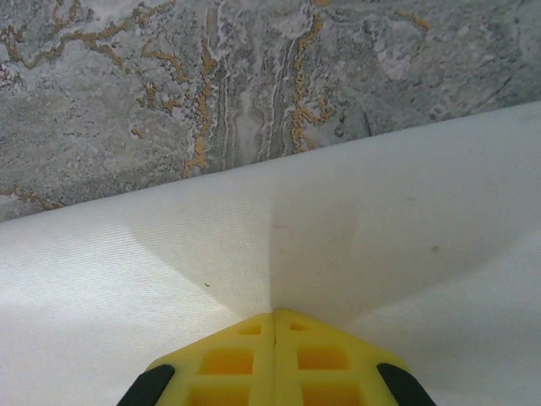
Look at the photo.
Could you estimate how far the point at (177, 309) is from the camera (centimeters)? It's 10.0 centimetres away.
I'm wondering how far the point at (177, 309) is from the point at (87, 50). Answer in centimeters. It comes to 8.1 centimetres.
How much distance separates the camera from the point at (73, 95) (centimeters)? Estimated at 10.0 centimetres.
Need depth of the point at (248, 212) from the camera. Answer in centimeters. Roughly 8.7 centimetres from the viewpoint.
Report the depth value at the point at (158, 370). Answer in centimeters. I'd estimate 6.2 centimetres.
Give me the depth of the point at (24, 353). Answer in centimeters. Around 12.1 centimetres.
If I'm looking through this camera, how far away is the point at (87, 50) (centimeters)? The point at (87, 50) sits about 9.5 centimetres away.
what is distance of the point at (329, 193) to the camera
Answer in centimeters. The camera is 8.1 centimetres from the point at (329, 193).
